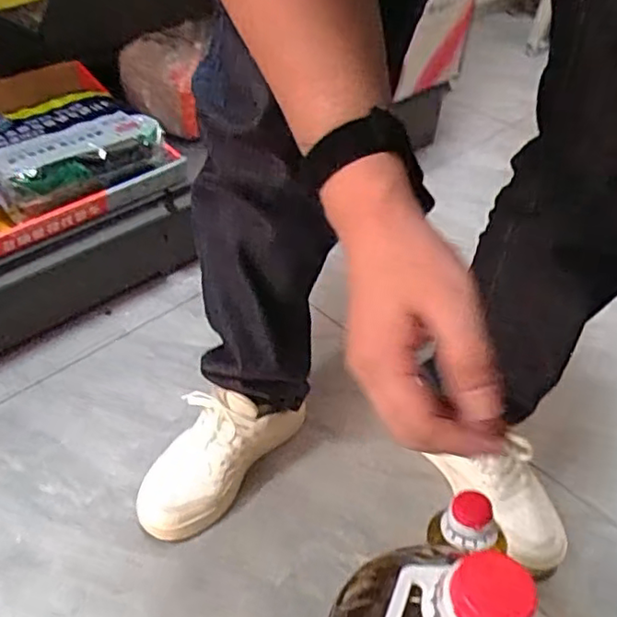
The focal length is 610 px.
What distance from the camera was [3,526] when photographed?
2.142 ft

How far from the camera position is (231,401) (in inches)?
26.57

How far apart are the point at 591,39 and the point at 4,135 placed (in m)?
0.68

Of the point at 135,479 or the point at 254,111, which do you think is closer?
the point at 254,111

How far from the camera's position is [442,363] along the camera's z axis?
290mm

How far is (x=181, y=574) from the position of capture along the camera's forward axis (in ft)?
2.09

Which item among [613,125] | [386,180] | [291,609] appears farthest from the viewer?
[291,609]

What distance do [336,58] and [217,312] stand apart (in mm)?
334

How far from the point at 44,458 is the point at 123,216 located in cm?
33.4

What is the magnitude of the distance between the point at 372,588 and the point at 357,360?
0.21 m

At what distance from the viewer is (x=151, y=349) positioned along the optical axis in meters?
0.86

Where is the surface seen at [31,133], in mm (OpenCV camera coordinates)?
(-366, -230, 798)

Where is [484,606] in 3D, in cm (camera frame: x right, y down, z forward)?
(9.1, 15.5, 31.8)

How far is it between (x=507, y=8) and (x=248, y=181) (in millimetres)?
1541

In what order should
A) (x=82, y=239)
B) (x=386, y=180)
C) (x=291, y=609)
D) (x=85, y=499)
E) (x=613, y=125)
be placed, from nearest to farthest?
(x=386, y=180) < (x=613, y=125) < (x=291, y=609) < (x=85, y=499) < (x=82, y=239)

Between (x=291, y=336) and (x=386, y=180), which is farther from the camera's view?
(x=291, y=336)

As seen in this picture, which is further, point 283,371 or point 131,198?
point 131,198

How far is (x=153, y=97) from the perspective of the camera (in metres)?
0.96

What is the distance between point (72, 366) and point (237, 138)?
495 millimetres

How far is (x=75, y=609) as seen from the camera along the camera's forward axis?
0.60 metres

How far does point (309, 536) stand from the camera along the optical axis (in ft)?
2.23

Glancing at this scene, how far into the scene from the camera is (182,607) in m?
0.61

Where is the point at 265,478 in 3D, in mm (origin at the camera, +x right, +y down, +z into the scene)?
(-54, 207, 732)
